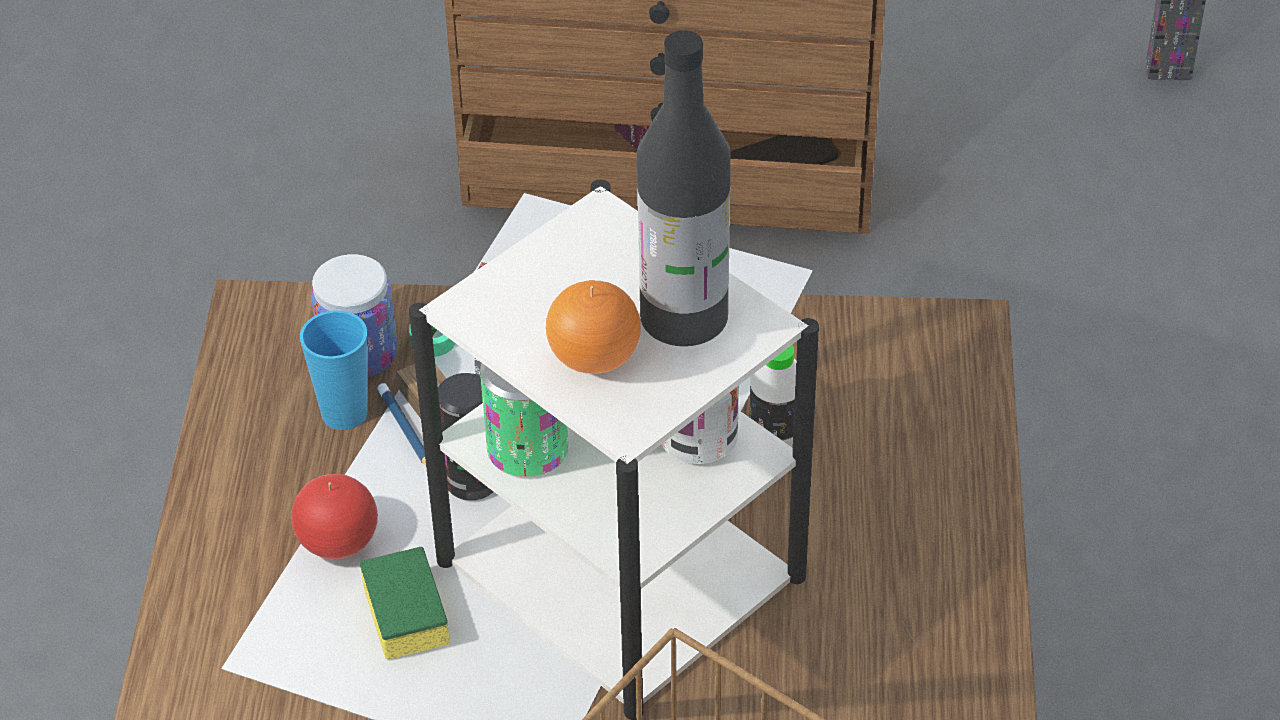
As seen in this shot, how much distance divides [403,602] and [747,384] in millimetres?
452

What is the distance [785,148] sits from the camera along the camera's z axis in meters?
3.722

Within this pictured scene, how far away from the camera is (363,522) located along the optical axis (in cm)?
245.2

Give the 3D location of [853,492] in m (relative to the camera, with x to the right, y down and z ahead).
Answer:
(0.209, 0.130, 2.543)

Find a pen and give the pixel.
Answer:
(402, 421)

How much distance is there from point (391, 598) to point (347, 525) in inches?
3.37

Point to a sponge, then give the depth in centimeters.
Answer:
[404, 603], 240.7 centimeters

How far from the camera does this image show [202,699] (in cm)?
238.1

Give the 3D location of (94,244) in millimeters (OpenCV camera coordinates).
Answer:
(-793, -168, 3766)

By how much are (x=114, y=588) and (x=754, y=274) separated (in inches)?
41.41

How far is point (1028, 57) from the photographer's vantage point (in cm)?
402.7

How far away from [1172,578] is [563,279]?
4.373 ft

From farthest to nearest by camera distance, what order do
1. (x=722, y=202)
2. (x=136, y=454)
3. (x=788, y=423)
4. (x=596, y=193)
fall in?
(x=136, y=454) > (x=788, y=423) > (x=596, y=193) > (x=722, y=202)

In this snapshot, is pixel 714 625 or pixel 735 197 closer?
pixel 714 625

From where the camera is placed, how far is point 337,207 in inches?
150.12

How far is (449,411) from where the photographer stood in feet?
8.028

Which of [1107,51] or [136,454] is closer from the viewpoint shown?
[136,454]

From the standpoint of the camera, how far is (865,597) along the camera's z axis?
2.452m

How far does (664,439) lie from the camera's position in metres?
2.140
